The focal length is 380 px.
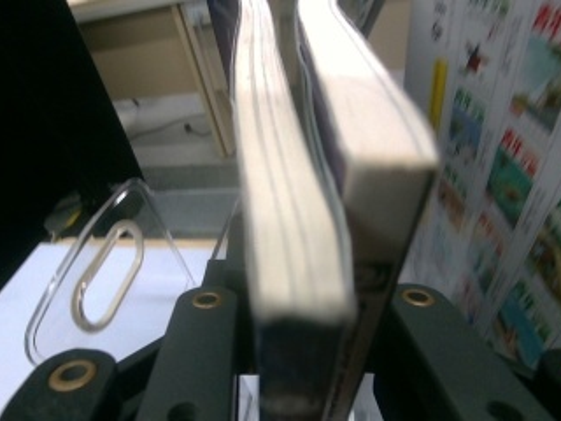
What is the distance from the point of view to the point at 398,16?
48.85 inches

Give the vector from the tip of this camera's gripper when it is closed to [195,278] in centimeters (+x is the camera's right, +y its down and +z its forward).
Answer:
(-8.9, 6.2, 27.3)

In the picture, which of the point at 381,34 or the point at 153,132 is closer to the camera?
the point at 381,34

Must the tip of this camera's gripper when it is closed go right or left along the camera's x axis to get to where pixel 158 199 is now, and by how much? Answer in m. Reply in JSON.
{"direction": "left", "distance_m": 0.095}

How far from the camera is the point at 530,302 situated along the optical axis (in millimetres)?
122

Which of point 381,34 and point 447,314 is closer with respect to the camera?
point 447,314

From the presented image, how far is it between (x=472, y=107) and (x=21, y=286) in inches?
18.67

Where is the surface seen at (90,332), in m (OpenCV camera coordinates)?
(-0.116, 0.075, 0.225)

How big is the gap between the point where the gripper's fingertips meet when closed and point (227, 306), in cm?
4.6

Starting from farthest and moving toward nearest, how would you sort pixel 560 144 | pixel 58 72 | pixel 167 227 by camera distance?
1. pixel 58 72
2. pixel 167 227
3. pixel 560 144

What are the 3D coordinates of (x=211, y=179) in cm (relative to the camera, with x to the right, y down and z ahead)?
(-30.4, -13.4, 165.1)

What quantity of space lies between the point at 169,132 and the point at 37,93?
897 mm

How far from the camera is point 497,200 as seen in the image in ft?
0.444

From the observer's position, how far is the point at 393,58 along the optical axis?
1.337 m

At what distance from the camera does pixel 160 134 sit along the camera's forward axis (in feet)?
6.740

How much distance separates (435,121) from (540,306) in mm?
90

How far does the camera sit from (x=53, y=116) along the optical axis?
1233 millimetres

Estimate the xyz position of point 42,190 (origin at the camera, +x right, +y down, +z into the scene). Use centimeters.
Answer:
(-91.4, -7.8, 140.4)

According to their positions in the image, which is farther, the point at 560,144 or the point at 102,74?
the point at 102,74

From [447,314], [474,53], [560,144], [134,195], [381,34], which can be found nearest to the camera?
[447,314]

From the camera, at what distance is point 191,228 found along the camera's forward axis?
0.969ft

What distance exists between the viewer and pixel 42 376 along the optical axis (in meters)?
0.054

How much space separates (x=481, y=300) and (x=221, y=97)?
1576 mm

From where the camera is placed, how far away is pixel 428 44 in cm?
16.8

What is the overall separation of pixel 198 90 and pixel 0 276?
1008 mm

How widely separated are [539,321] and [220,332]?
0.104 meters

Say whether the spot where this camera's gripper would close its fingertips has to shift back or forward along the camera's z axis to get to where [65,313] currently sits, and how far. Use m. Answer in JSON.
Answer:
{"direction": "forward", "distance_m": 0.099}
